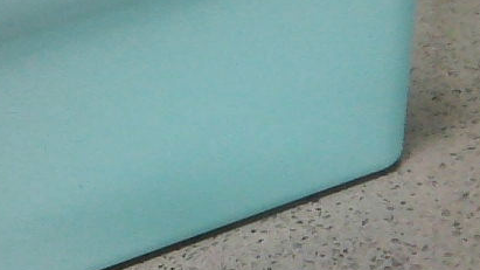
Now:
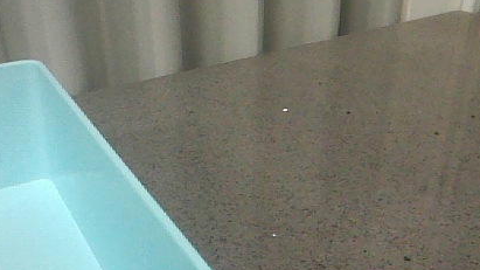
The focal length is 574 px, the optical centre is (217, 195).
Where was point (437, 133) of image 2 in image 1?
out of view
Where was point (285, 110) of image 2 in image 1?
out of view
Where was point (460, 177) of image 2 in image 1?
out of view
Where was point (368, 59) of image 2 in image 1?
out of view
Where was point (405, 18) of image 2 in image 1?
out of view
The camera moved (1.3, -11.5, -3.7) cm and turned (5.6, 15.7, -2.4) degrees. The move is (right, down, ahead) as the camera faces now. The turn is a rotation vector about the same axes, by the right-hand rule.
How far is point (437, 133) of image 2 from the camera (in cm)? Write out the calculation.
Match in image 1: out of view, so can't triangulate
Depth by eye: about 55.2 cm
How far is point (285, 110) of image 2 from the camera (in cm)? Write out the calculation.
Match in image 1: out of view, so can't triangulate
Depth by eye: about 60.0 cm
